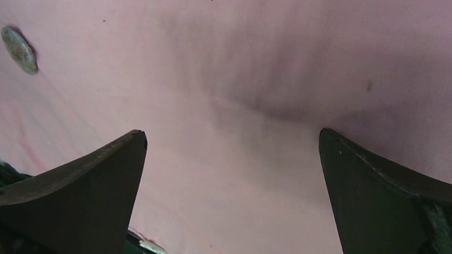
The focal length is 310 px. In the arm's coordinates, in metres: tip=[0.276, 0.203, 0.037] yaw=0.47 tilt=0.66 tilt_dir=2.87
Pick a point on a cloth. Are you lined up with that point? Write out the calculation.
Cloth: pixel (228, 33)
Where the gripper would land if lowered vertically: (253, 117)
Error right in the picture ≈ -0.013 m
Error up in the picture ≈ 0.045 m
Picture right, in the arm's axes = (cos(yaw), sin(yaw)) = (cos(0.47), sin(0.47)) = (0.892, 0.453)
Picture up, in the arm's axes = (-sin(yaw), cos(yaw)) = (-0.453, 0.892)
Move = error right × picture right + error up × picture up = -0.013 × (0.892, 0.453) + 0.045 × (-0.453, 0.892) = (-0.032, 0.034) m
New position = tip + move = (0.276, 0.203) + (-0.032, 0.034) = (0.244, 0.237) m
Distance to move = √((-0.032)² + 0.034²) = 0.047 m
Lined up (within 0.02 m)? 0.047 ≥ 0.02, so no
